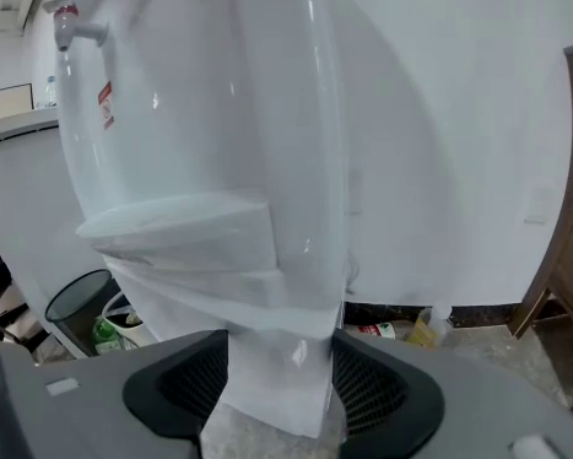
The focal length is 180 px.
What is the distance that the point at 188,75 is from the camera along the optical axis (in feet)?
0.282

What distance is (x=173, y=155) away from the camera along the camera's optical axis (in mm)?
110

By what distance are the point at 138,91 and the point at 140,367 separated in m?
0.174

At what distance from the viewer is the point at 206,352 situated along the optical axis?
0.071m

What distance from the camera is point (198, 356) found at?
0.064 meters

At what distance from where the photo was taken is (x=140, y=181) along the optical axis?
12.8 cm

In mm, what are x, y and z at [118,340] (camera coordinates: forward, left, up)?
(372, 490, -322)

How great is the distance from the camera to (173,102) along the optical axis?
0.314 ft

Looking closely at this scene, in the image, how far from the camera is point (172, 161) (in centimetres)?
11.2

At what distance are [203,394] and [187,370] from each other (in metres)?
0.021

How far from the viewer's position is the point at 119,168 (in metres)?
0.132

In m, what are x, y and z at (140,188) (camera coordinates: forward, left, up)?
(0.131, 0.124, 0.036)

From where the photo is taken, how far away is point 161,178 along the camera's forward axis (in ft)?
0.395

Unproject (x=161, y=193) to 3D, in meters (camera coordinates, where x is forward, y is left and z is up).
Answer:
(0.125, 0.096, 0.029)
